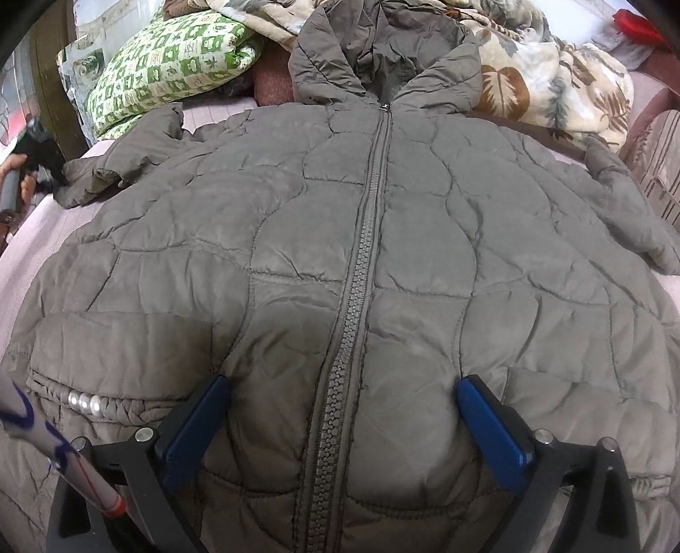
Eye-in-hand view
Prompt: Can you tell how far the surface at (x=182, y=373) is from the camera? Round it.
Response: Looks like 3 in.

Prompt: Give me the depth of the surface at (x=299, y=474). Round it.
Response: 3 in or so.

Prompt: What is the distance between the surface at (x=299, y=474) and the surface at (x=399, y=108), measured point to point? Round it.
Response: 15 in or so.

Prompt: camera to the surface at (x=399, y=108) distance pls
Round it.
Response: Somewhere near 12 in.

